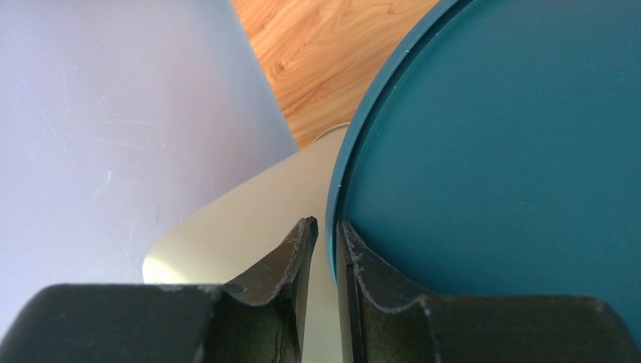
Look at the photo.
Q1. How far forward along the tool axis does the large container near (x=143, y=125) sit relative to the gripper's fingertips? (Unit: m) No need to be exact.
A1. 0.21 m

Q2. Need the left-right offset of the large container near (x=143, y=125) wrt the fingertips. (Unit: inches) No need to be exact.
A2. 8 in left

